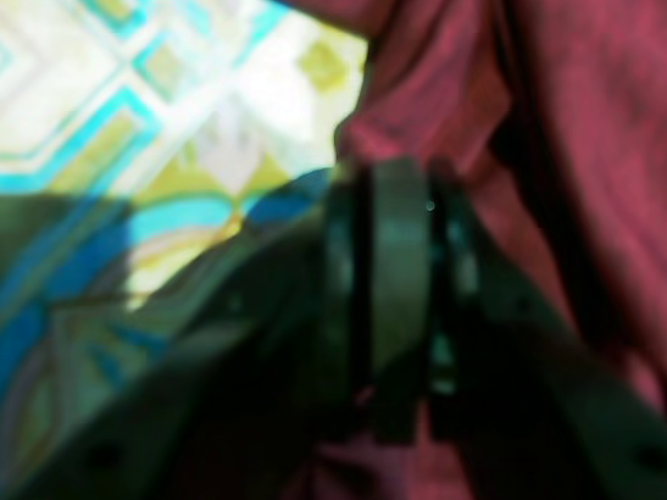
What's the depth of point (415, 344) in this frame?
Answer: ~3.7 in
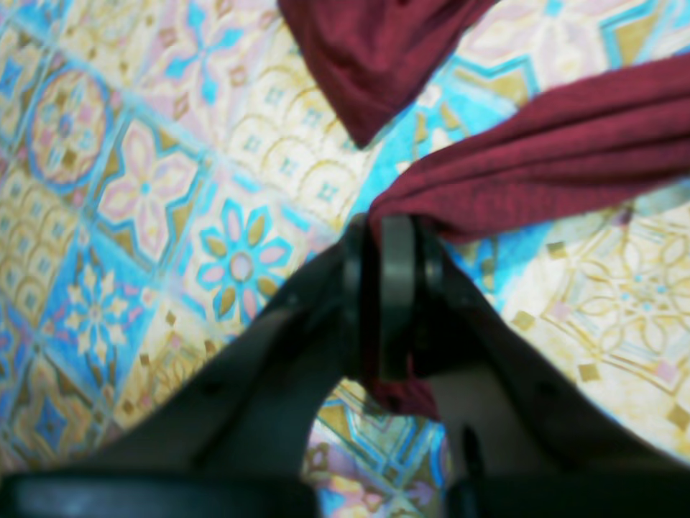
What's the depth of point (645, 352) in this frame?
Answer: ~5.4 in
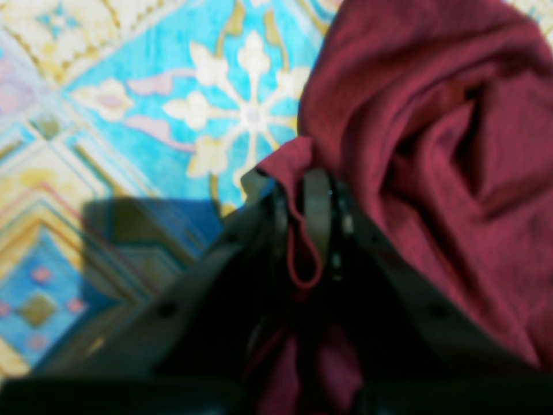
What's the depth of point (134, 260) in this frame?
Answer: ~4.4 in
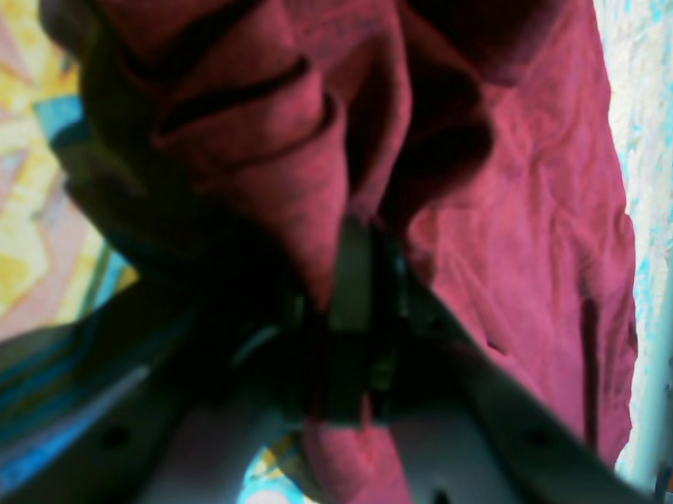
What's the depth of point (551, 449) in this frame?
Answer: ~2.4 in
